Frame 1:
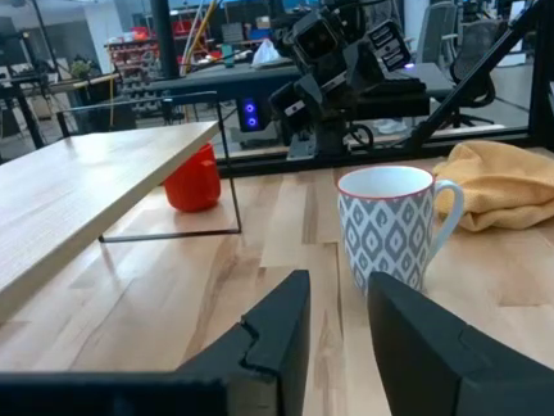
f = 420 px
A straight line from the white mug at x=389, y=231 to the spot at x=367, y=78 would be 26.0cm long.
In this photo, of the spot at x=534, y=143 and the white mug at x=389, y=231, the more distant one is the spot at x=534, y=143.
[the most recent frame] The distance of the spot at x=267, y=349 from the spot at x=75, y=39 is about 383.0cm.
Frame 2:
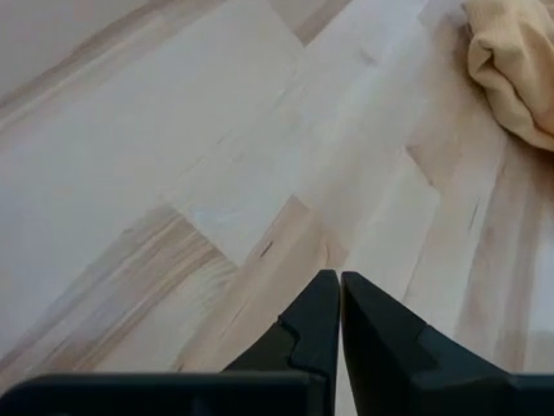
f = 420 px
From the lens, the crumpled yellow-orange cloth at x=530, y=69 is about 32.7cm away.
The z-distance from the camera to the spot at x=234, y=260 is 16.9cm.
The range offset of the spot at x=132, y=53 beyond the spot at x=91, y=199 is 2.3cm.
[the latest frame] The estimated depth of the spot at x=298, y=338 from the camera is 6.7cm.
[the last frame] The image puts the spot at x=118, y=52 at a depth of 16.4cm.
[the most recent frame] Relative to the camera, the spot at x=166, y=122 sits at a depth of 16.7cm.
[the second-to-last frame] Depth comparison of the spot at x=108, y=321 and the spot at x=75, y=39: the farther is the spot at x=75, y=39.
